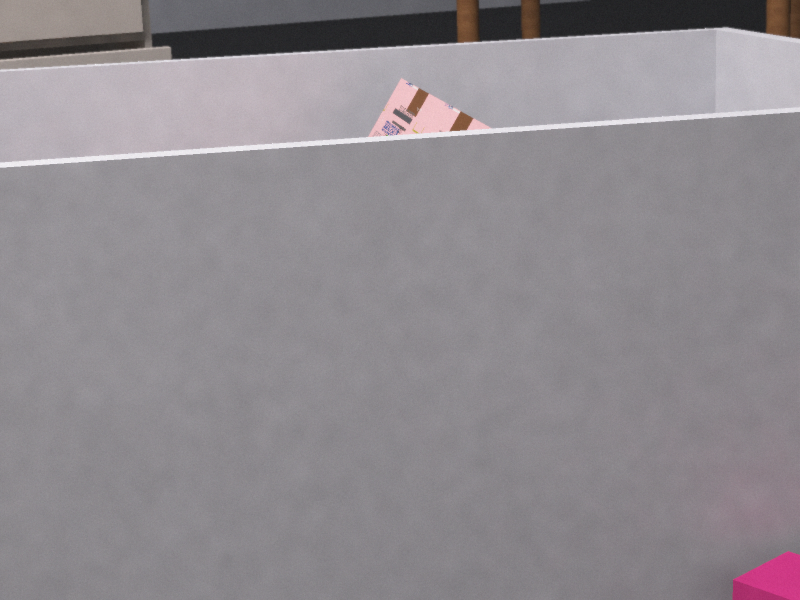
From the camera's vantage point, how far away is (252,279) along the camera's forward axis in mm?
571

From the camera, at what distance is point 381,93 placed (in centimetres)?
95.8

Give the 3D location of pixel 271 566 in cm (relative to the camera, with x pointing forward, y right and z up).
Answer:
(60.0, -5.0, -10.5)

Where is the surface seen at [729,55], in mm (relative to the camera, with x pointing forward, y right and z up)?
(976, 210, 156)

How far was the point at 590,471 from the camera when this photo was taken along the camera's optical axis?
2.028 feet

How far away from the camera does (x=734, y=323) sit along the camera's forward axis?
616 millimetres

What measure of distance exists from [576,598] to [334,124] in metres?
0.417

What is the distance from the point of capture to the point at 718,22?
3859 mm

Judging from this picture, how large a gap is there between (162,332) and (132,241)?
3.6 cm

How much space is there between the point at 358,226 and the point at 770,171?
0.166m

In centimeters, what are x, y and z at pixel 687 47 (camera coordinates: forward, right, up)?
(99.1, 18.7, 16.4)

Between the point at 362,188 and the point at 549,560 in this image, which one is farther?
the point at 549,560

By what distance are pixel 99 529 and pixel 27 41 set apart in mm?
1313

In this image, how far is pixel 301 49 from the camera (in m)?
3.578

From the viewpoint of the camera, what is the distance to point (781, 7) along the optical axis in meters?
1.798

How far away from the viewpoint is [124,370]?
0.569 m

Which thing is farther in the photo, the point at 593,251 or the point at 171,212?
the point at 593,251

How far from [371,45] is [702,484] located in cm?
306.0

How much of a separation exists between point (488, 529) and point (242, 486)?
10.2 centimetres

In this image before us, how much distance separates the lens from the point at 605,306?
1.977 feet
